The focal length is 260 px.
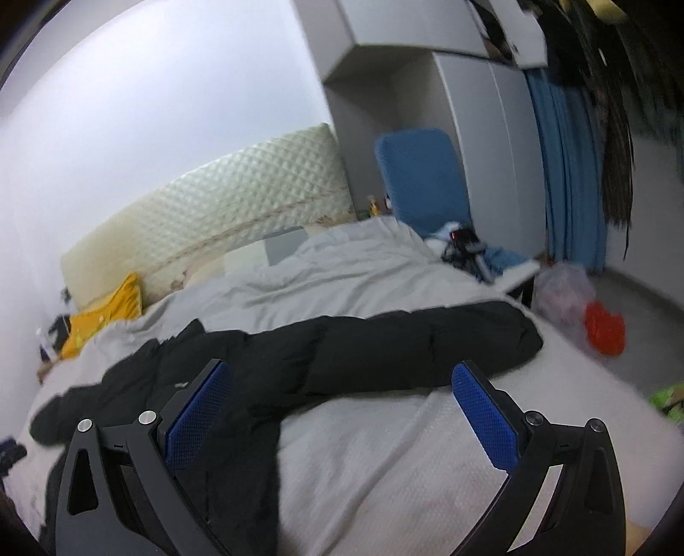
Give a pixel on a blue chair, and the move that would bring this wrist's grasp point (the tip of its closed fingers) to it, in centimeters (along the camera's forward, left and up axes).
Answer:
[422,180], offset (71.9, -28.9, 40.5)

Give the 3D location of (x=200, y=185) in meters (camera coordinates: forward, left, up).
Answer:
(1.001, 0.631, 0.446)

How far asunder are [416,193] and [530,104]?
94.6 centimetres

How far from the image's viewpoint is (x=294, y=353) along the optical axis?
349 mm

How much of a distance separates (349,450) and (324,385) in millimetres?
90

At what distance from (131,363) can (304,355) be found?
18.88 inches

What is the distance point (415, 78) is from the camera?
857 millimetres

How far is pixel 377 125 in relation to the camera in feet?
3.696

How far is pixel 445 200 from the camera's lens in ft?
2.932

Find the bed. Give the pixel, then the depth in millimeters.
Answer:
(384,462), 238 millimeters

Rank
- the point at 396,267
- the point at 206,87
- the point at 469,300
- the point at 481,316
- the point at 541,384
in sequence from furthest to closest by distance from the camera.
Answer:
1. the point at 206,87
2. the point at 396,267
3. the point at 469,300
4. the point at 481,316
5. the point at 541,384

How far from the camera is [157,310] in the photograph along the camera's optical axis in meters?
0.691

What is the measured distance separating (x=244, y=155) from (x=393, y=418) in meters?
1.138

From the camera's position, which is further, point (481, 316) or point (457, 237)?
point (457, 237)

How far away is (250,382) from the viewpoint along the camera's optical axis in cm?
33.1

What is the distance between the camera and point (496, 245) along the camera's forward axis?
103.8cm

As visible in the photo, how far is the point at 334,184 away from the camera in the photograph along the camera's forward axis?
3.774 ft

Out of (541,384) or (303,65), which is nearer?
(541,384)

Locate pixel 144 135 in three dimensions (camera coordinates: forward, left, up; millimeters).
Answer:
(871, 979, 743)

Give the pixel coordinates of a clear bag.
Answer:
(565, 294)

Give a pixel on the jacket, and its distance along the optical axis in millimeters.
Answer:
(343, 346), 334 millimeters
